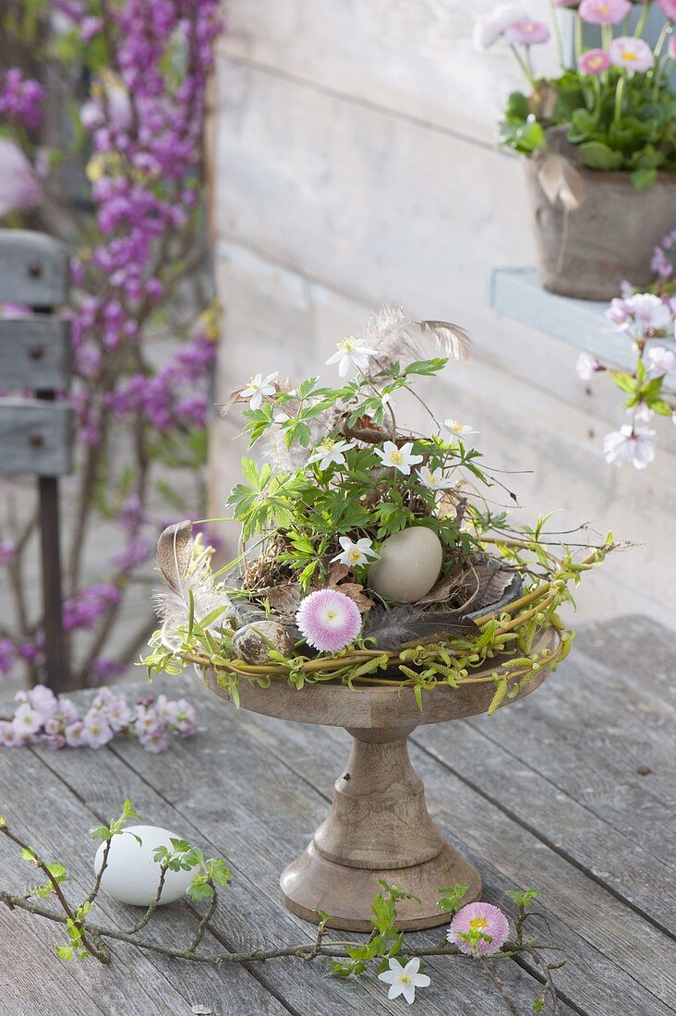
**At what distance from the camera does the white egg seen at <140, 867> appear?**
125 centimetres

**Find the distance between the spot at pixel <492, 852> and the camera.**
134 centimetres

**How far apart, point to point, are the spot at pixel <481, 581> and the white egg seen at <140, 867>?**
26 centimetres

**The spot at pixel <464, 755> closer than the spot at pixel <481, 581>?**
no

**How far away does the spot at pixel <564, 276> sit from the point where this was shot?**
165 centimetres

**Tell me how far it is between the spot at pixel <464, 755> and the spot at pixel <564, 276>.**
40 centimetres

